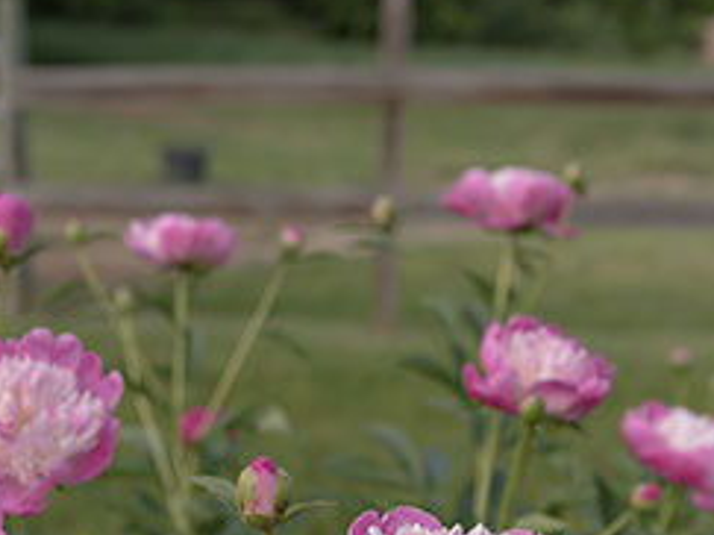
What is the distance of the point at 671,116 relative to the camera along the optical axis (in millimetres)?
16836

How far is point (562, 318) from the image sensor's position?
18.6ft

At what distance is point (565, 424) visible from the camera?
3.08ft

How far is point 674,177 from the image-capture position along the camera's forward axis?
1303 centimetres

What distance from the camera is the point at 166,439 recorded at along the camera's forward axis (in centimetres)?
143

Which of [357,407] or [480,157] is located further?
[480,157]

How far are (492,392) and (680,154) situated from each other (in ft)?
46.1

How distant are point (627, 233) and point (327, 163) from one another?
4.19 m

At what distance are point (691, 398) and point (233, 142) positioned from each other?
10.8m

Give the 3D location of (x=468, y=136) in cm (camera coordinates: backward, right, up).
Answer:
(-1522, 124, 144)

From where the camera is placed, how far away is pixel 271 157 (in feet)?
42.6

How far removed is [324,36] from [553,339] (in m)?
24.1

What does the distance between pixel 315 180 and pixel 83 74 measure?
6238mm

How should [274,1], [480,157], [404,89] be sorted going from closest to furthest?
1. [404,89]
2. [480,157]
3. [274,1]

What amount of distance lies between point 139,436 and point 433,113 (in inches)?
624

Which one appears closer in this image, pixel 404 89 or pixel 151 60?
pixel 404 89

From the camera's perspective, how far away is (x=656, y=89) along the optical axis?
17.1 ft

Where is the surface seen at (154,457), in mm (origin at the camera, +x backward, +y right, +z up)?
(-1231, -189, -177)

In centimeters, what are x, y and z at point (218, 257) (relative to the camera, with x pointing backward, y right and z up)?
(-116, -12, 1)

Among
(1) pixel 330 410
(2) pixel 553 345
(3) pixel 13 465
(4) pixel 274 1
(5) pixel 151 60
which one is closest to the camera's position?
(3) pixel 13 465

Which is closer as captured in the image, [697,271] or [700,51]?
[697,271]

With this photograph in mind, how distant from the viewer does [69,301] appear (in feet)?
4.02

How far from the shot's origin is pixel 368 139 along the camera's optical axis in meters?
14.9
